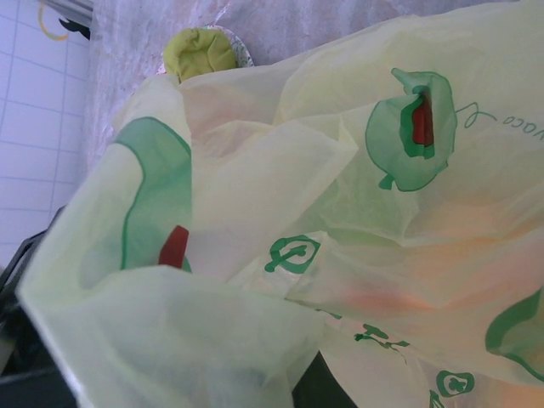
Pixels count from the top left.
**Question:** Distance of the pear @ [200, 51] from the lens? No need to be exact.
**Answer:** 29 centimetres.

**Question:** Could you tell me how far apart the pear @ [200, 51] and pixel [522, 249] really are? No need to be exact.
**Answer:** 28 centimetres.

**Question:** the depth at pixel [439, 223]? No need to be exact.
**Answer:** 19 centimetres.

